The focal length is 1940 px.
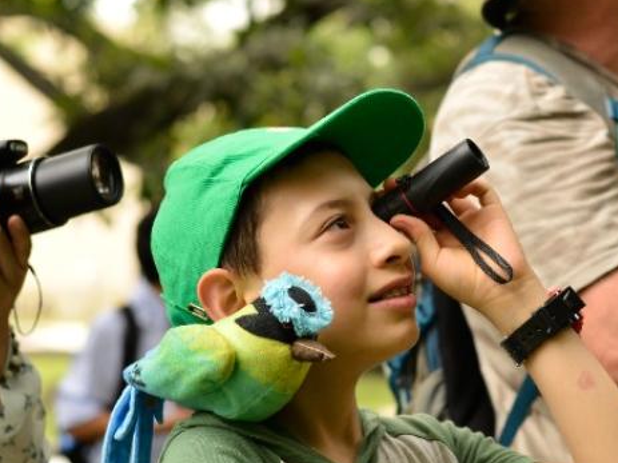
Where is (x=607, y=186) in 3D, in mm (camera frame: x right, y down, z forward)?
(412, -63, 2663)

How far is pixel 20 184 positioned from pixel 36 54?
11.7 metres

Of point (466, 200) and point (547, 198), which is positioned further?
point (547, 198)

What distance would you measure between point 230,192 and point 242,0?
20.9ft

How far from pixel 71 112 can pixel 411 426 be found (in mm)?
6212

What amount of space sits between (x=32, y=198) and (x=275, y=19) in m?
5.67

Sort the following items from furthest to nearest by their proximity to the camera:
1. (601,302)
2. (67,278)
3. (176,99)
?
1. (67,278)
2. (176,99)
3. (601,302)

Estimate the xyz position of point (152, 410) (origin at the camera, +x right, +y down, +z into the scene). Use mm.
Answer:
(-161, 185, 2039)

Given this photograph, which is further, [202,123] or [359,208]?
[202,123]

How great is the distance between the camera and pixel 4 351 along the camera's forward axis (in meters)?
2.70

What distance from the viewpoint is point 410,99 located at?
2141mm

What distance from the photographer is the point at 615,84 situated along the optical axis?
9.53 ft

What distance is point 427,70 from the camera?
28.9 ft

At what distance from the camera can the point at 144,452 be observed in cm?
202

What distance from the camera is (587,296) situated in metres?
2.64

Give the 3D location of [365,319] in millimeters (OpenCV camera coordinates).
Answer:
(58, 91, 2006)

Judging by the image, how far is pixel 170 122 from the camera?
8012mm

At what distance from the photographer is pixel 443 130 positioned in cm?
287

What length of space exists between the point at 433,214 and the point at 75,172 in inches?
22.9

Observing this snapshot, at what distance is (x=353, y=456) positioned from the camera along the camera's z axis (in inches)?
82.4

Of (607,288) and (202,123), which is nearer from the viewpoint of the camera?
(607,288)

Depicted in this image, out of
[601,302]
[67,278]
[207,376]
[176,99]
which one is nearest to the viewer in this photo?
[207,376]

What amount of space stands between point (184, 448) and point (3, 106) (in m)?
31.9
